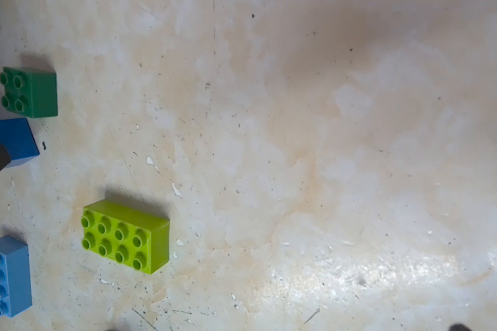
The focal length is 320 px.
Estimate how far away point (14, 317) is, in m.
0.340
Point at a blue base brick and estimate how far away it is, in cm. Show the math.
Location: (6, 255)
Endpoints: (3, 237), (8, 316)
Span in the image = sqrt((8 - 3)^2 + (316 - 237)^2) = 79 px
Real span ≈ 7.0 cm
Depth = focal length * real span / span in the image = 320 * 7.0 / 79 = 28.4 cm
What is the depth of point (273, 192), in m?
0.201
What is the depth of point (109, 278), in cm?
27.3
